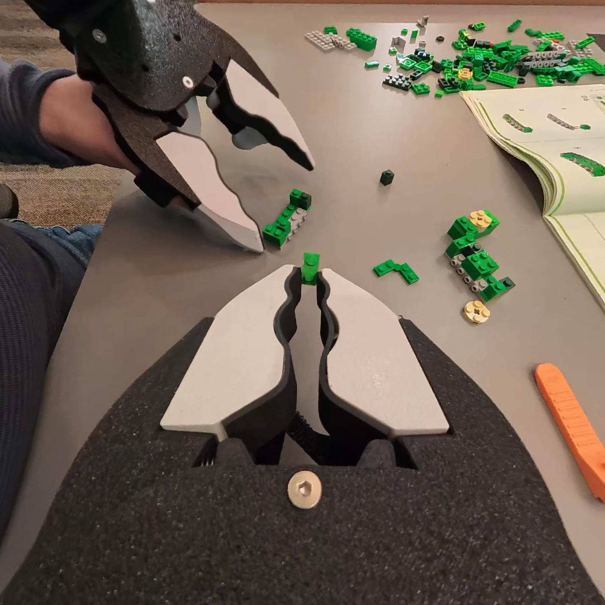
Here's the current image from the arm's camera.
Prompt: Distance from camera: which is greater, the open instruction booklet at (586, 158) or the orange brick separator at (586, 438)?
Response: open instruction booklet

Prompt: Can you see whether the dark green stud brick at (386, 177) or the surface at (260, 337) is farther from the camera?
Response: dark green stud brick at (386, 177)

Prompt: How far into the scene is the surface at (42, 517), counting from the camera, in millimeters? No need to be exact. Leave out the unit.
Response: 149

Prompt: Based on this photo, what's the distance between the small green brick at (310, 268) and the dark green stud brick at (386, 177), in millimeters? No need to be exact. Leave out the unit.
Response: 156

